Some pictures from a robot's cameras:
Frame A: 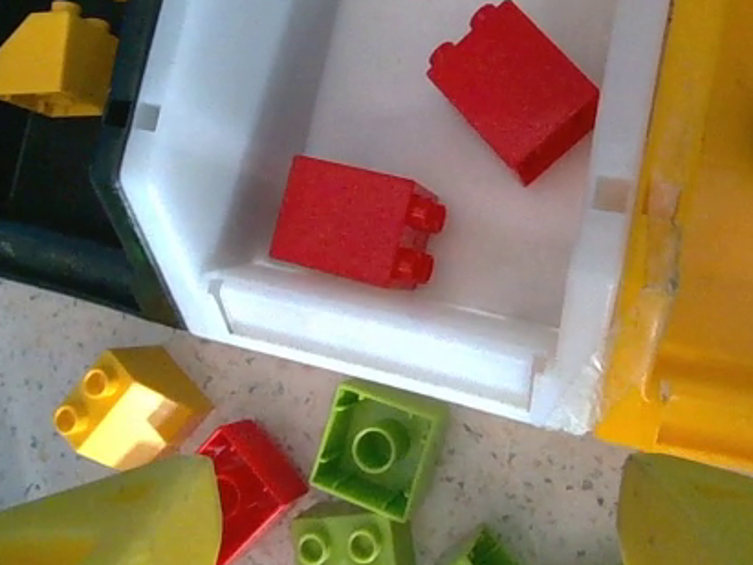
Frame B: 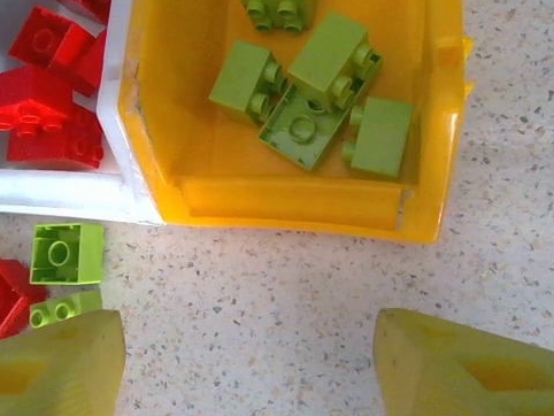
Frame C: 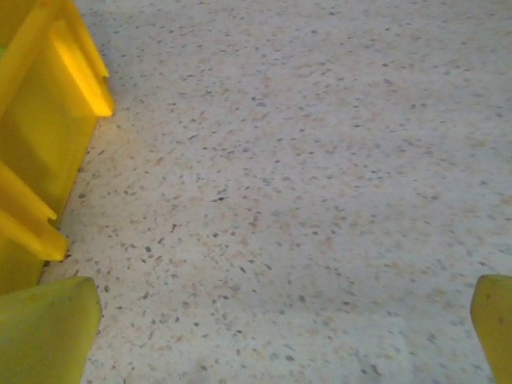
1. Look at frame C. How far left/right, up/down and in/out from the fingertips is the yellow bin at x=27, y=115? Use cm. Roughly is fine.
left 11; up 2; forward 8
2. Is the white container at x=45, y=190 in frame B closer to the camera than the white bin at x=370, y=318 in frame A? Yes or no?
No.
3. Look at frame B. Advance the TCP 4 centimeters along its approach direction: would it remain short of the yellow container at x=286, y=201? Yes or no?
Yes.
